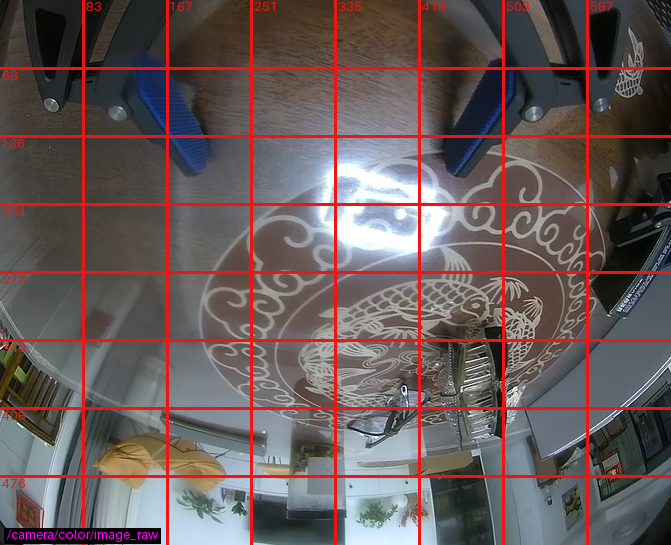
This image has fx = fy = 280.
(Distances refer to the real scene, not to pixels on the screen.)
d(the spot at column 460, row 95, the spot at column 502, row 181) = 50 millimetres
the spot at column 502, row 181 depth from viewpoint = 121 millimetres
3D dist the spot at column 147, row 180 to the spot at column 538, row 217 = 225 millimetres
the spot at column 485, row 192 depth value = 126 millimetres
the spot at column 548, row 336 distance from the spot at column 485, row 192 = 185 millimetres
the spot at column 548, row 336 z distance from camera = 209 millimetres
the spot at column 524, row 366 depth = 241 millimetres
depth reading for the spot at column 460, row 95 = 96 millimetres
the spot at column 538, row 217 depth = 133 millimetres
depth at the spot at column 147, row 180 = 123 millimetres
